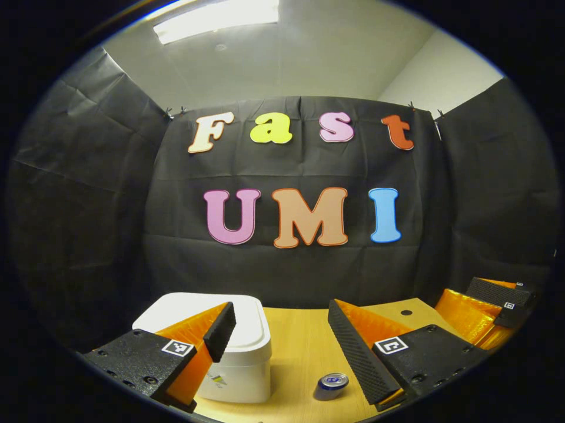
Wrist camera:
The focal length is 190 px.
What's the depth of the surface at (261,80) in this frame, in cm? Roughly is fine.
141 centimetres.

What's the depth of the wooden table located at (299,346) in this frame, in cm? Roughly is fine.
44 centimetres.

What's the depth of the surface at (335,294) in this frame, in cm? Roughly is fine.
79 centimetres.

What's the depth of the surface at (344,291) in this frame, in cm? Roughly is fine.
78 centimetres.

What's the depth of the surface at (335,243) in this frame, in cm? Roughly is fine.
81 centimetres.

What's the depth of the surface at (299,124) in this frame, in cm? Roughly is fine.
88 centimetres.

